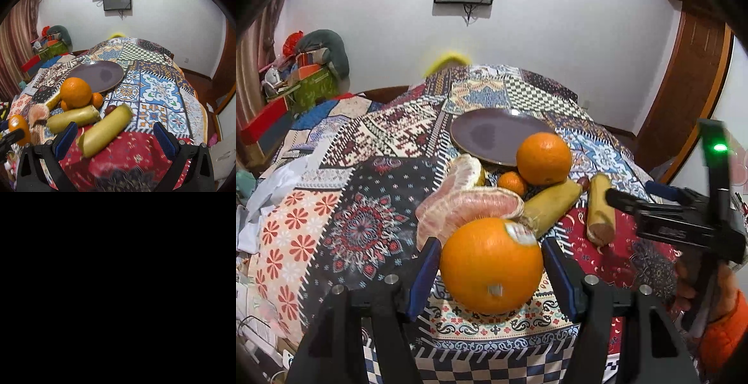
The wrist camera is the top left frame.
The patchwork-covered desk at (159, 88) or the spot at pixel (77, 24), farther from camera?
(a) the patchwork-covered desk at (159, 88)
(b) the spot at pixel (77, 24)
b
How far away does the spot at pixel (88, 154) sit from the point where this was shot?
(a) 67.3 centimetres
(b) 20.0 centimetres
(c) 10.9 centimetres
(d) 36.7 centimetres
c
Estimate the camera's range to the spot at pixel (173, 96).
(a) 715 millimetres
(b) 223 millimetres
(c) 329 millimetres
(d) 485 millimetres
b
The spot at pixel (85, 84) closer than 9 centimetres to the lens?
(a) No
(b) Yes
a
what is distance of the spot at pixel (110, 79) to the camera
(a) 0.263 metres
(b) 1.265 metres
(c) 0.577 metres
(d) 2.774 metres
a
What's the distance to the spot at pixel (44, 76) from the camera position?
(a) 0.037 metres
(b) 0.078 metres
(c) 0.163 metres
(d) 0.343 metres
d
